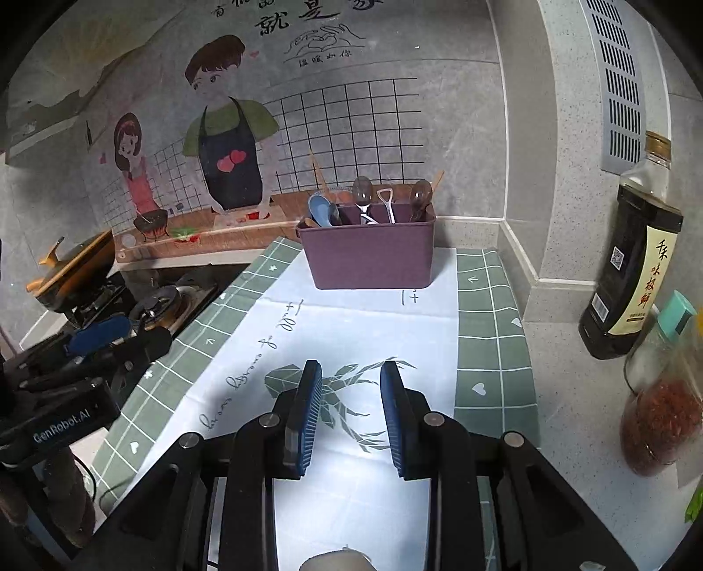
**How far off is pixel (x=185, y=417) from whoever took this picture? Answer in inches. No need to be exact. Reply in plain English.**
Somewhere near 10 inches.

**camera distance: pixel (x=402, y=284) less than pixel (x=194, y=139)? Write 1 for yes and 0 for no.**
1

**Of the two, pixel (x=447, y=413) and pixel (x=447, y=210), which is closest to the camera? Reply in plain English.**
Closer: pixel (x=447, y=413)

**Please estimate how far pixel (x=185, y=417) lies from pixel (x=485, y=285). Answer in inches. No need to be exact. Reply in plain English.**
My estimate is 17 inches.

